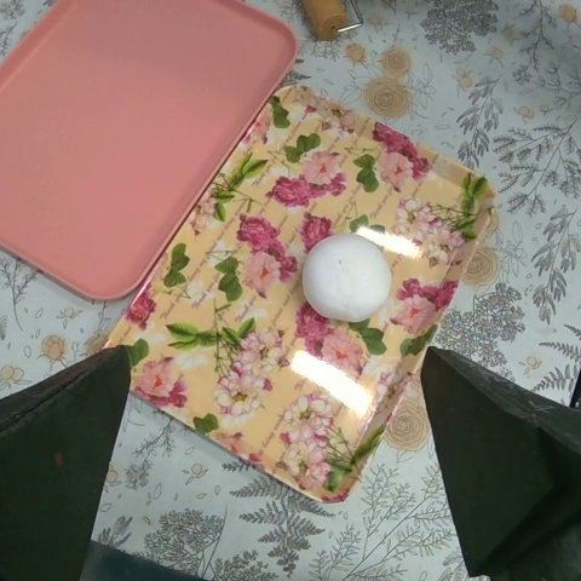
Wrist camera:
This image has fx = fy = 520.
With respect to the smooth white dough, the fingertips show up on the left side of the frame.
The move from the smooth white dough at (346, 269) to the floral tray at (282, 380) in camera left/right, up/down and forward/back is 4.7 cm to the left, 8.4 cm down and 1.5 cm forward.
